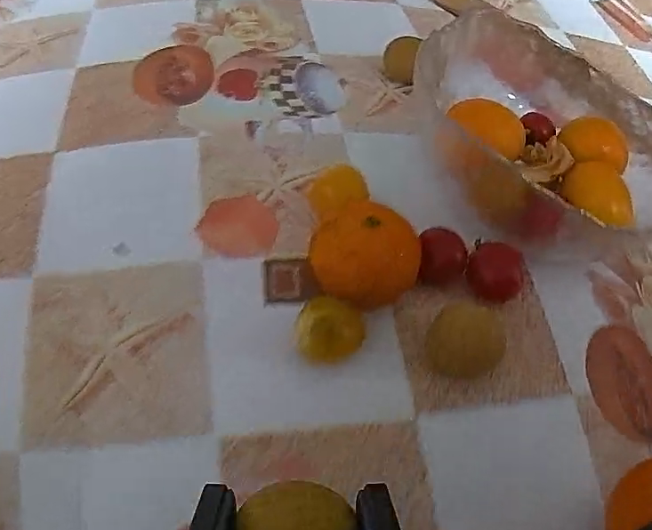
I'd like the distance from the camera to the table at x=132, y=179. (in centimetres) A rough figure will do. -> 21
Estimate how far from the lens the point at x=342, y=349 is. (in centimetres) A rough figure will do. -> 16
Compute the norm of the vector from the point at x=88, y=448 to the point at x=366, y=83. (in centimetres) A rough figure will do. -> 21
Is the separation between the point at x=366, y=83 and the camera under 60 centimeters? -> Yep.
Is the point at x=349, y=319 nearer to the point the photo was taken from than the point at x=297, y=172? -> Yep.
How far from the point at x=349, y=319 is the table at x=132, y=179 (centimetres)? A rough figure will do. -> 11
